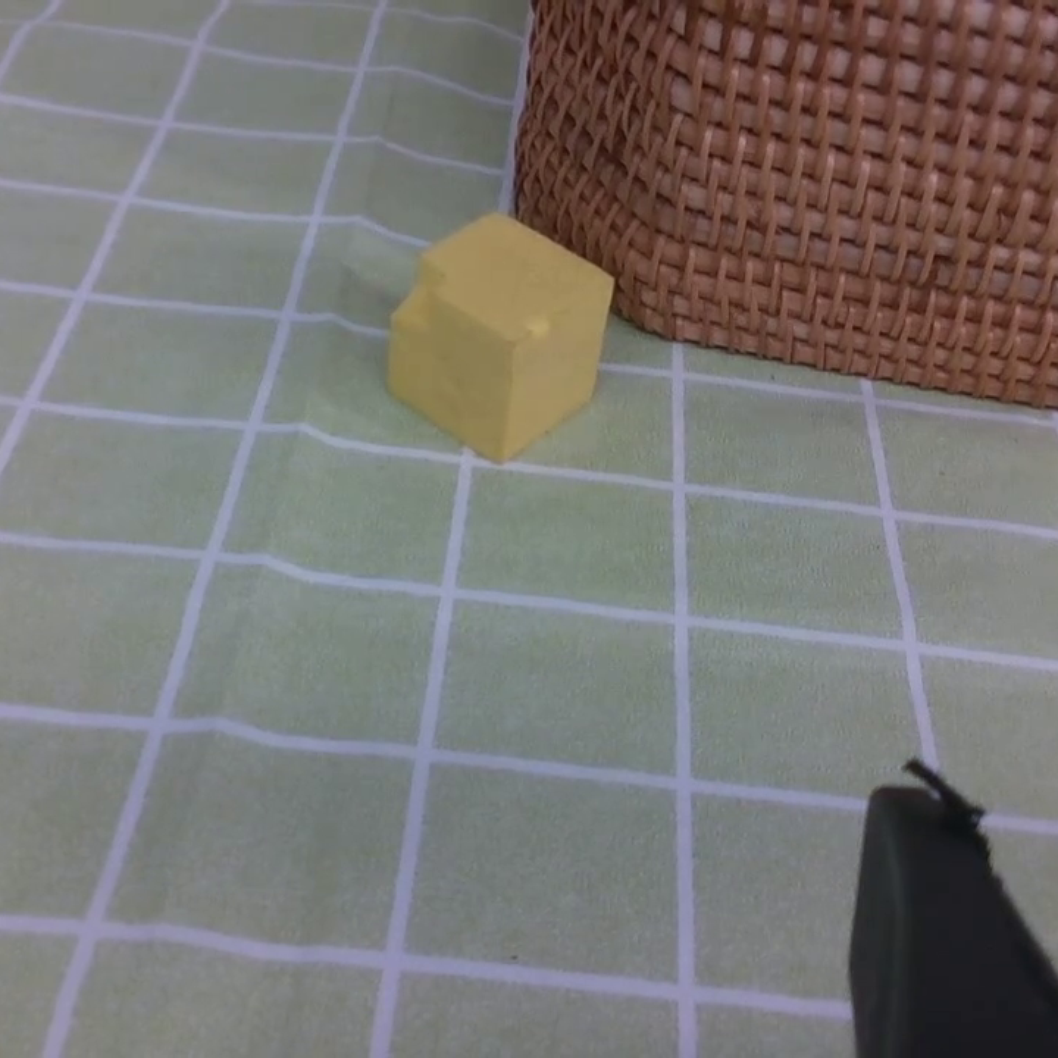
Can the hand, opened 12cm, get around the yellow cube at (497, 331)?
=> Yes
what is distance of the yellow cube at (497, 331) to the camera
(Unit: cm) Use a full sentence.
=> Relative to the camera, the yellow cube at (497, 331) sits at a depth of 27.5cm.
